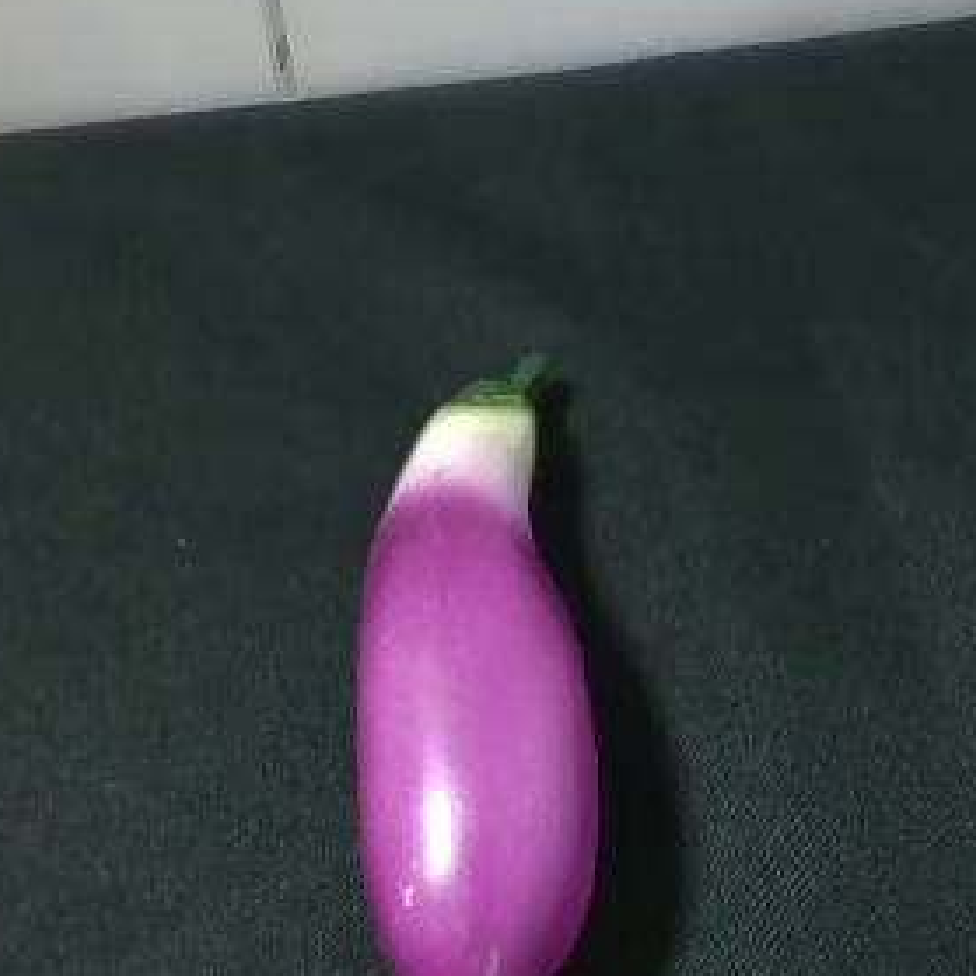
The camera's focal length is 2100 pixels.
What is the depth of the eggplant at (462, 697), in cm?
43.6
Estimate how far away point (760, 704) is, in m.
0.47
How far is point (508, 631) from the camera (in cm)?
43.8
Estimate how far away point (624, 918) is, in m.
0.43
